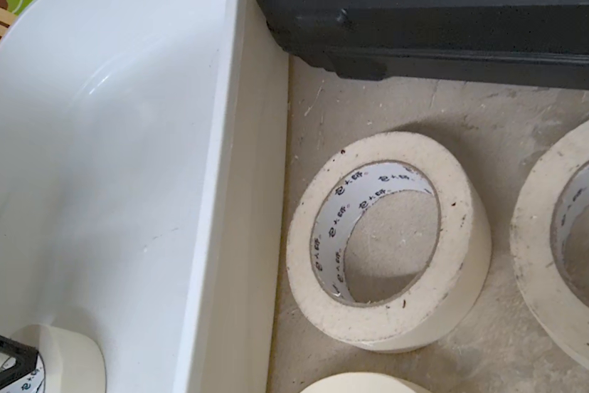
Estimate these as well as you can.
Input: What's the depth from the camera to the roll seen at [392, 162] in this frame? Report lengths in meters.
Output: About 0.273 meters.
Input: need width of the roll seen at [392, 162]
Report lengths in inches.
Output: About 4.6 inches.
